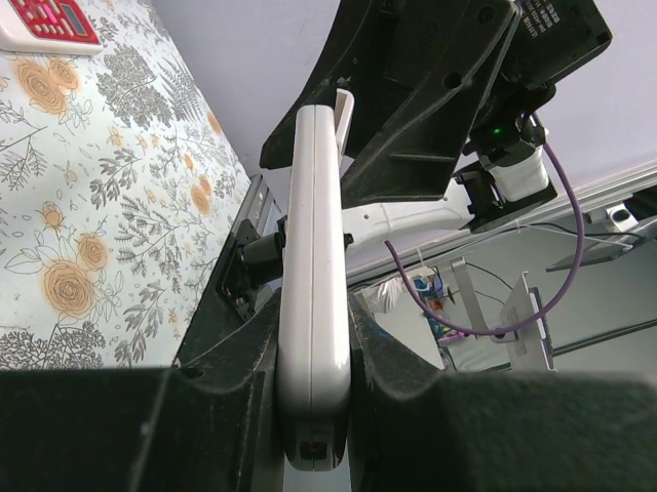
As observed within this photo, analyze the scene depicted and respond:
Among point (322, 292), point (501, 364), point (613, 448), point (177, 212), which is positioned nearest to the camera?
point (613, 448)

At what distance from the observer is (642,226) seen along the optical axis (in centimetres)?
76.1

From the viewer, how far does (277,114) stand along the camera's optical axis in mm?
738

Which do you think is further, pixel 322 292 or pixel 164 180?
pixel 164 180

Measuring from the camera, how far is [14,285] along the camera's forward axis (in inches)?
9.37

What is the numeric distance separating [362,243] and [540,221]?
0.489m

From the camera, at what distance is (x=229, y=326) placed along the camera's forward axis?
472 millimetres

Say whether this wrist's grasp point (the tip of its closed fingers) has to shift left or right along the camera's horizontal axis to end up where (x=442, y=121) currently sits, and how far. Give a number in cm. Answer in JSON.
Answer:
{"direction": "right", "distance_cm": 6.6}

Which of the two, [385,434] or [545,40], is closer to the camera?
[385,434]

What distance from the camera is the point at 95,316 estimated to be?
0.287m

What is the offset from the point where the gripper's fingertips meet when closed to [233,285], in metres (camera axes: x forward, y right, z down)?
(0.357, -0.108, 0.027)

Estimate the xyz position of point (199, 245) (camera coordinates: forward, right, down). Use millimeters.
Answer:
(473, -142, -5)

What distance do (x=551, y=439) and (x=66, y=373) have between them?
0.131 ft

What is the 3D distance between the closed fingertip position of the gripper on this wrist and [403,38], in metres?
0.160

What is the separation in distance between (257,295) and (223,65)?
1.351 feet

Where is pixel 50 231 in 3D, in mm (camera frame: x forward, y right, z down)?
(277, -187, -13)

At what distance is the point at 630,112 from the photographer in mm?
736

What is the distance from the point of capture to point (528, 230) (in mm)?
829

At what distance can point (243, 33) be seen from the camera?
0.672m

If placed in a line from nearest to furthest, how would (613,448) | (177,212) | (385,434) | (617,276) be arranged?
(613,448)
(385,434)
(177,212)
(617,276)

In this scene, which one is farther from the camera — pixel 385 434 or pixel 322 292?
pixel 322 292

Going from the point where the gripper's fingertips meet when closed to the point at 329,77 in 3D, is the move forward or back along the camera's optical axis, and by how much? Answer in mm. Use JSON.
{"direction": "forward", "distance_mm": 63}

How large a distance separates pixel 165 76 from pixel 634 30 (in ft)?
2.498

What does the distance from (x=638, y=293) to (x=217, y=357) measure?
4143 mm

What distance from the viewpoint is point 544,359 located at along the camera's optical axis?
68.4 centimetres

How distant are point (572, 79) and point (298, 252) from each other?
31.86 inches

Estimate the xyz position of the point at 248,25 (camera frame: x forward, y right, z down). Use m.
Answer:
(0.666, -0.119, -0.375)
